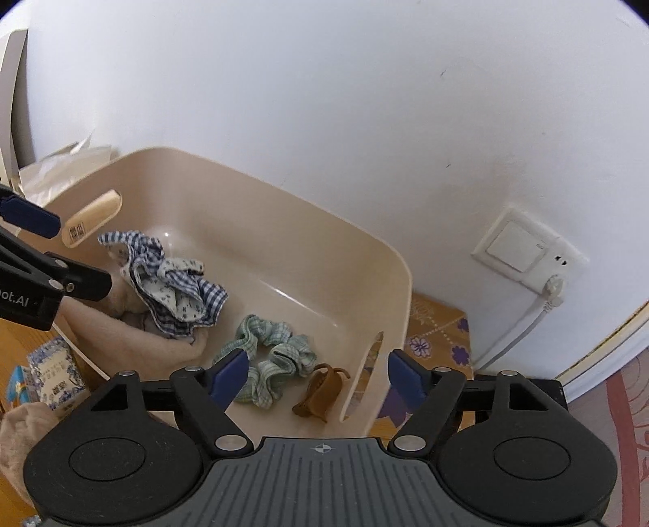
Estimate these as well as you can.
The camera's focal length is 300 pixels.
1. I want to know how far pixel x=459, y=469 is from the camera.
~46 millimeters.
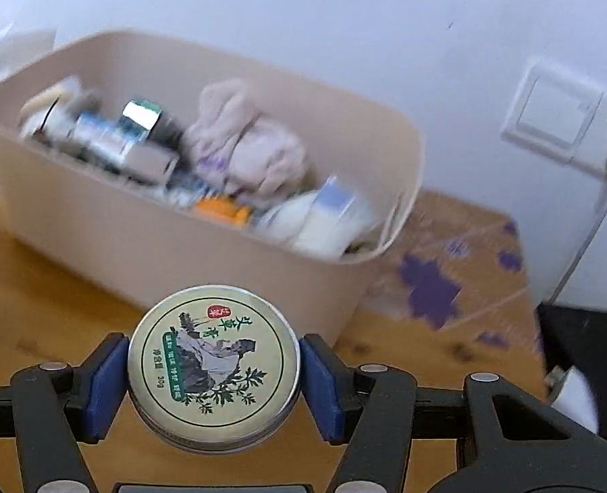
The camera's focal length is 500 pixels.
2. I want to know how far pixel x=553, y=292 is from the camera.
~559 millimeters.
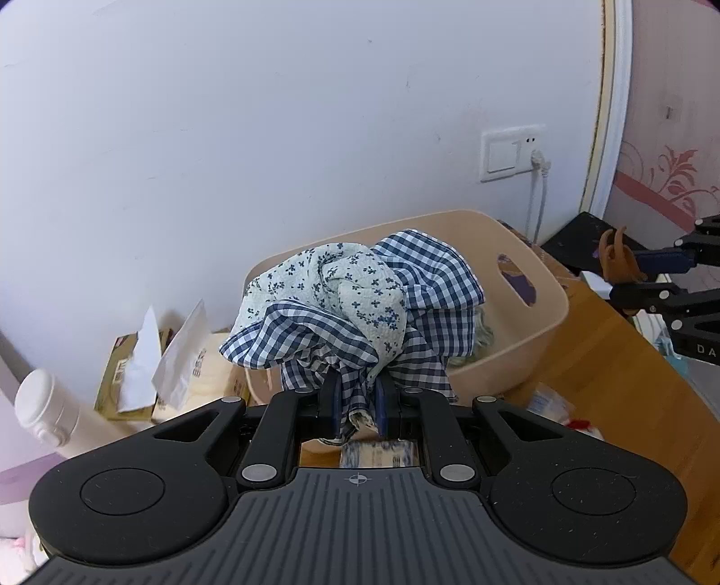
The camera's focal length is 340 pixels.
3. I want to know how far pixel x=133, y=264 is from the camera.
~364 millimeters.
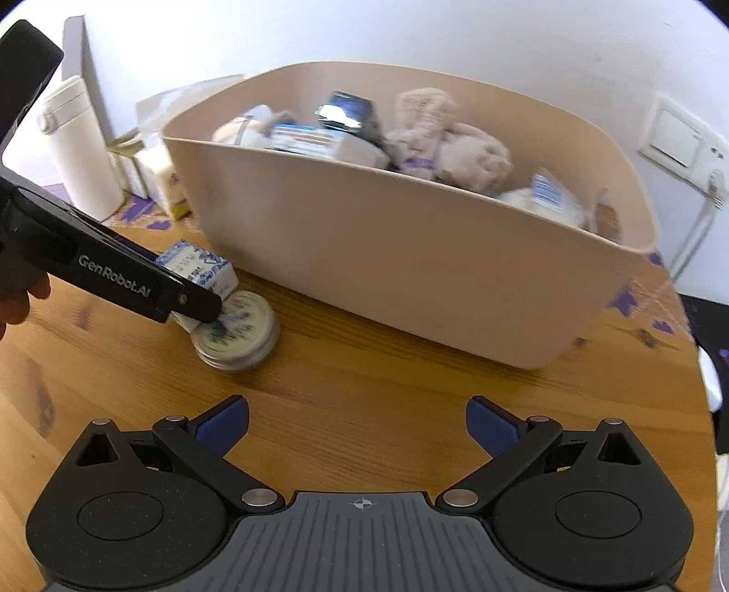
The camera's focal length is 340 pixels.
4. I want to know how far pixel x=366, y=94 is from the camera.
~265 millimeters.
